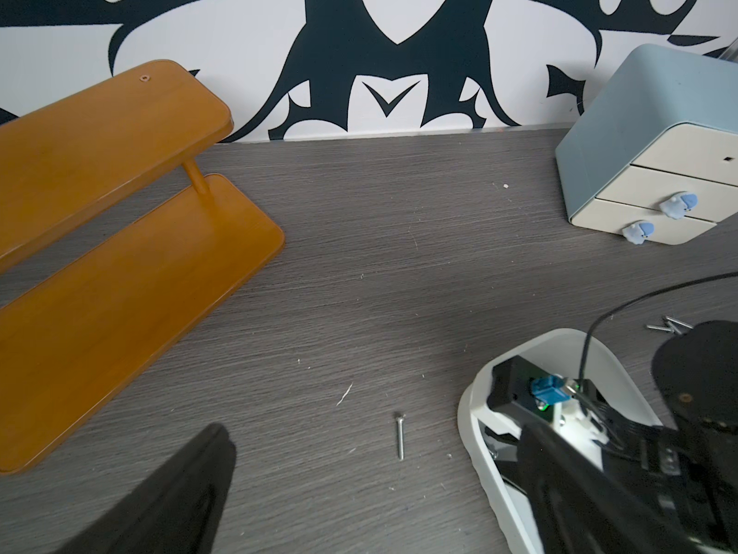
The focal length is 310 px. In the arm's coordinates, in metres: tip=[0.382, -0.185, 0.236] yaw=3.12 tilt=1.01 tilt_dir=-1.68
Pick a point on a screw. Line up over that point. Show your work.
Screw: at (400, 416)
Going straight down, the gripper lands at: (337, 455)
Offset right in the picture ~ 0.060 m
Offset up in the picture ~ 0.031 m
Picture right, in the arm's axes = (cos(yaw), sin(yaw)) = (cos(3.12), sin(3.12)) = (-1.000, 0.022)
Picture up, in the arm's axes = (-sin(yaw), cos(yaw)) = (-0.022, -1.000)
Move = offset right * picture right + offset up * picture up = 0.060 * (-1.000, 0.022) + 0.031 * (-0.022, -1.000) = (-0.061, -0.030) m
New position = tip + move = (0.382, -0.185) + (-0.061, -0.030) = (0.321, -0.215) m
Distance to move = sqrt((-0.061)**2 + (-0.030)**2) = 0.068 m
Lined up already (within 0.02 m)? 0.068 >= 0.02, so no
